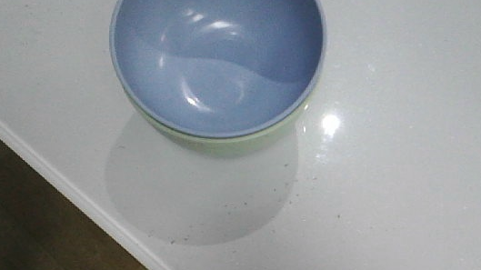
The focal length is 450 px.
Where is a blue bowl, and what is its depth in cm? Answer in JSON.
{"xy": [215, 65], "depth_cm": 34.1}
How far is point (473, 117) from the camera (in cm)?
34.6
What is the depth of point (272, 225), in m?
0.312
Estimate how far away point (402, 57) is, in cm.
36.9
